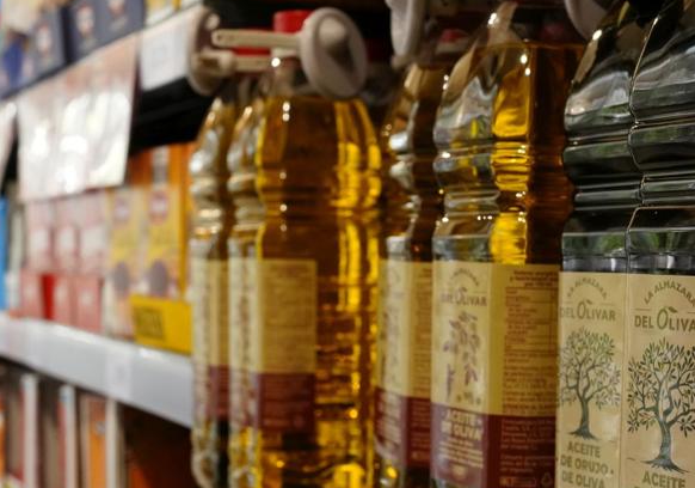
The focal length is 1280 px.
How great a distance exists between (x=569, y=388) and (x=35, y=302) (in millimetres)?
1533

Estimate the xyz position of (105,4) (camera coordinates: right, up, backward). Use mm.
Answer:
(-309, 305, -1653)

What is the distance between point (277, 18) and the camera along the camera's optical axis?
3.79 feet

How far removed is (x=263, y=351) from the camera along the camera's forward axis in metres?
1.06

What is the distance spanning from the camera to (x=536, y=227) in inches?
31.9

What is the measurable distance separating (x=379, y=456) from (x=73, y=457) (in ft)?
3.08

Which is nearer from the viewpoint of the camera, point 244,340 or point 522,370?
point 522,370

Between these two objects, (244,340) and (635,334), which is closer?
(635,334)

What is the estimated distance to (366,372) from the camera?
1.12m

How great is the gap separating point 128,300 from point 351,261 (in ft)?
1.89

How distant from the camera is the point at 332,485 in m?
1.12

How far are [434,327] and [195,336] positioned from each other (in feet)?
1.49

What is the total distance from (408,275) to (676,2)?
0.33 meters

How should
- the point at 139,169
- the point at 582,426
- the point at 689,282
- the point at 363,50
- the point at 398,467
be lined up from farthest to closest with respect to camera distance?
1. the point at 139,169
2. the point at 363,50
3. the point at 398,467
4. the point at 582,426
5. the point at 689,282

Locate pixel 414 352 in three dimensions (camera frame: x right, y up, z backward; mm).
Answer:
(48, -76, -900)

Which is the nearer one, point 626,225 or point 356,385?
point 626,225

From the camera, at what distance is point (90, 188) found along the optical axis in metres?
1.75

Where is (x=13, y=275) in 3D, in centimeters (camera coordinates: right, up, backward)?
(-60, -6, -230)

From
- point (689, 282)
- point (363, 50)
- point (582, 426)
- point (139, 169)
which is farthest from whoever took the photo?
point (139, 169)

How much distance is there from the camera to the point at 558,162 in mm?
831

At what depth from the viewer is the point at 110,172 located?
5.19 feet

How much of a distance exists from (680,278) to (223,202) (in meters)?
0.76

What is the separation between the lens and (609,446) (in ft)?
2.28
